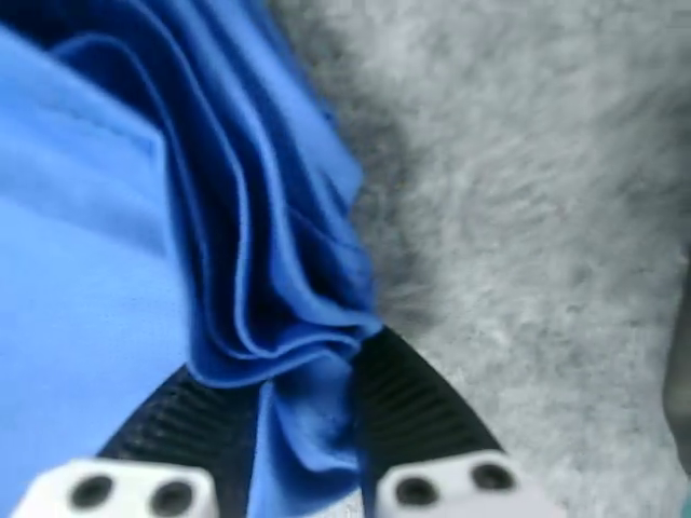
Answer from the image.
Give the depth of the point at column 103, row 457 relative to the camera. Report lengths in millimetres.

79 mm

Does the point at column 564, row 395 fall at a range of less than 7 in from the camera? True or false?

True

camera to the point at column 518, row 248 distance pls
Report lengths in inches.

4.1 in

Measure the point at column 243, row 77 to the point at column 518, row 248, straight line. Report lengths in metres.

0.065 m

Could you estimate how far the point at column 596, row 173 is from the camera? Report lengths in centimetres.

9.4 cm

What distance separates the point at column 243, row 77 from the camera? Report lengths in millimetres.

82 mm

